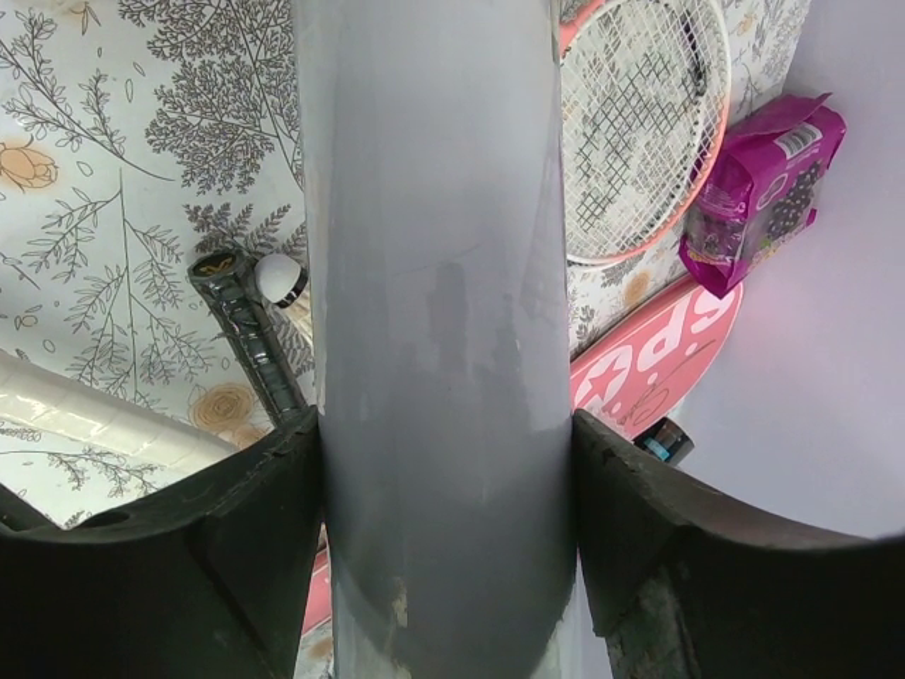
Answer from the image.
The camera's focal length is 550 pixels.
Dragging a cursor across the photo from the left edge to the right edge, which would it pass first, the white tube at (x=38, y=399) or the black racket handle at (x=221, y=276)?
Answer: The white tube.
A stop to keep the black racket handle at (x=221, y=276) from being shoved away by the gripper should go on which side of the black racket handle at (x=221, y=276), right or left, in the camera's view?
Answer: Left.
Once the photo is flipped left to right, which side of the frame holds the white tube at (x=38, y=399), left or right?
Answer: Right.
